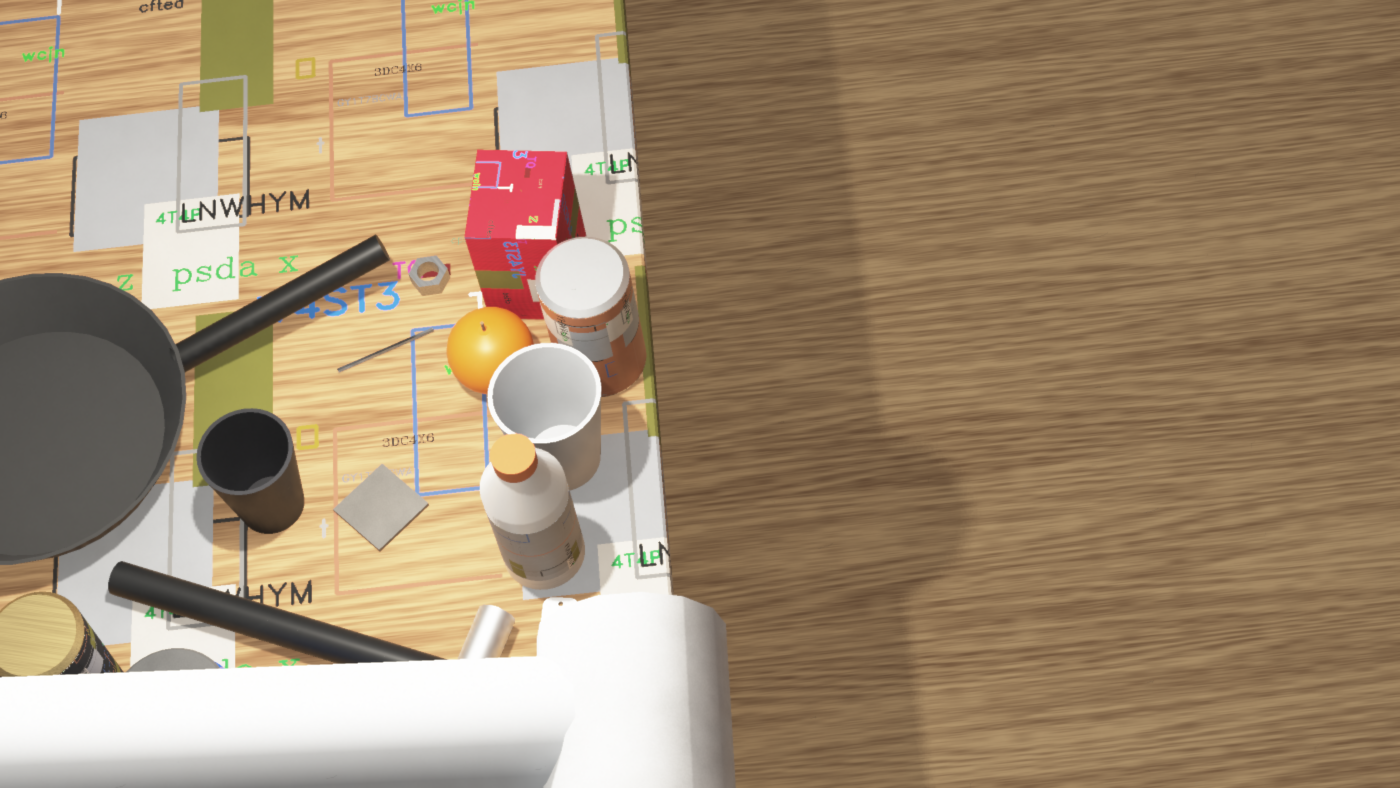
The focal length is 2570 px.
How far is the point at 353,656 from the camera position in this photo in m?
1.767

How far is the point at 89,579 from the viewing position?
6.033 ft

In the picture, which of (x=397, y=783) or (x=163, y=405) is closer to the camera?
(x=397, y=783)

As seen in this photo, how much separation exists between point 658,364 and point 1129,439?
49.5 centimetres

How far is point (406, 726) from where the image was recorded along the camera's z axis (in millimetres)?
1331

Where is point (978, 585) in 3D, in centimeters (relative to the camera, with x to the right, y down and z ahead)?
(27.7, 19.0, 255.4)

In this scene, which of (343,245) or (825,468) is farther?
(825,468)

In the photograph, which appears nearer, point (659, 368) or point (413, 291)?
point (413, 291)

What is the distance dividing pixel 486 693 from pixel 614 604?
82 mm

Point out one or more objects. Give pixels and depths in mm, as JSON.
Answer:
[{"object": "box", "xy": [519, 222], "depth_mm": 1817}, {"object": "cup", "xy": [251, 464], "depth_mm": 1845}]

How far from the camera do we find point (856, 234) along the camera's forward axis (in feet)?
9.065

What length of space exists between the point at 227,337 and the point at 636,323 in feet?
0.991

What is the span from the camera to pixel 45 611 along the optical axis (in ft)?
5.553

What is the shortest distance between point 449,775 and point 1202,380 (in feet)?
4.835

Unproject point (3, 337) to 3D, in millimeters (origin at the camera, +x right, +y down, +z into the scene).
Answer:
(-524, -42, 1934)

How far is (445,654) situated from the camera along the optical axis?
5.863 ft

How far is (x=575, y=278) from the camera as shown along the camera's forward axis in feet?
5.846

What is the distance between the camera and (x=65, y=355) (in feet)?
6.321
